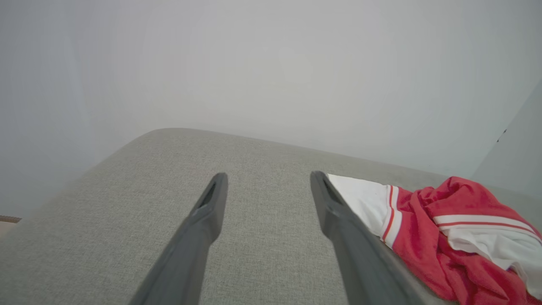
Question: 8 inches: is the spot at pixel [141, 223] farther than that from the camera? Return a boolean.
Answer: true

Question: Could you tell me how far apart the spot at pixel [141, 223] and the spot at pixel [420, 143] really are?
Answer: 31 inches

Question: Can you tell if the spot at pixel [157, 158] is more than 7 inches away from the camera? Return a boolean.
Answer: true

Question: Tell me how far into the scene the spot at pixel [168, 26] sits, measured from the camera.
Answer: 21 inches

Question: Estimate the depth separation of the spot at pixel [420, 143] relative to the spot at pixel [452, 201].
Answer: 15 inches

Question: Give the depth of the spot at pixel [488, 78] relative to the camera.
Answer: 22 inches

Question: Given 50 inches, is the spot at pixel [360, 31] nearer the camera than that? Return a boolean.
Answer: true

